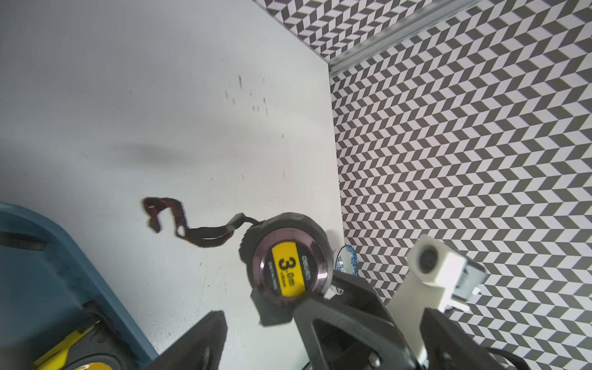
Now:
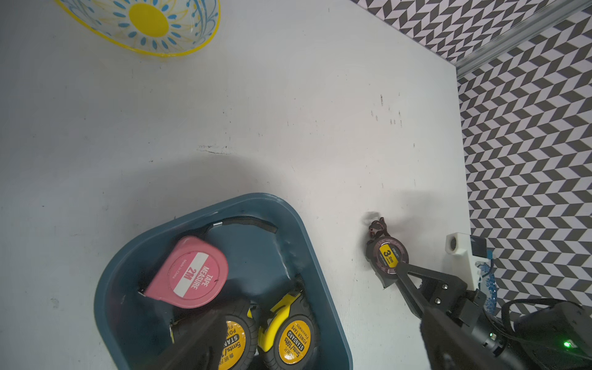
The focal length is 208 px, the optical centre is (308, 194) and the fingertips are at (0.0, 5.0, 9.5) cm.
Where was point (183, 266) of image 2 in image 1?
out of view
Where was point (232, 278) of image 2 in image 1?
out of view
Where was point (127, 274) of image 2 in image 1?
out of view
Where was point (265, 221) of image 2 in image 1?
[19, 235]
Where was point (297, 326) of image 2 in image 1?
[89, 368]
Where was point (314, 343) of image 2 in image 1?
out of view
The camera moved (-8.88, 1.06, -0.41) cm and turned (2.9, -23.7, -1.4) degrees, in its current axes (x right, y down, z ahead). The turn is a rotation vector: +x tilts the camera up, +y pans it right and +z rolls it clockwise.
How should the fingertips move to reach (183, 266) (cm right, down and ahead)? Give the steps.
Same point in image 1: out of view, so can't triangulate
Estimated depth ~ 19.4 cm
Right of the camera ~ -11.8 cm
Down from the camera ~ 6.3 cm
From the fingertips = (right, down, depth) - fingertips = (-11.8, 6.3, 19.4) - (0.0, 5.0, 9.5) = (-11.8, 1.3, 9.9) cm
Between the fingers? no
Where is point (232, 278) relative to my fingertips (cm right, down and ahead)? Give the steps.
Same point in image 1: out of view, so can't triangulate
Estimated depth ~ 24.4 cm
Right of the camera ~ -9.0 cm
Down from the camera ~ 9.3 cm
From the fingertips = (right, down, depth) - fingertips = (-9.0, 9.3, 24.4) - (0.0, 5.0, 9.5) = (-9.0, 4.3, 14.9) cm
Between the fingers? no
